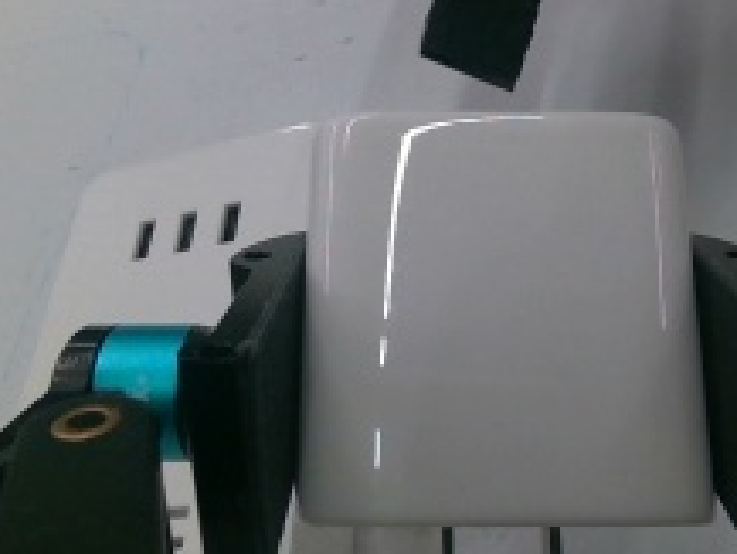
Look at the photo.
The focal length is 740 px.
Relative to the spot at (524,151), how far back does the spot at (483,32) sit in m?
0.078 metres
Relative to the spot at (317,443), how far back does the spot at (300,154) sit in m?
0.118 metres
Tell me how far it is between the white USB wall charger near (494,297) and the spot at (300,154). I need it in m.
0.130 metres
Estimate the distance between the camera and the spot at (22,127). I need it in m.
0.327 metres
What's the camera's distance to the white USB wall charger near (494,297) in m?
0.084 metres
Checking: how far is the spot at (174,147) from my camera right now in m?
0.278 metres
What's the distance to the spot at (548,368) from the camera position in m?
0.084 metres
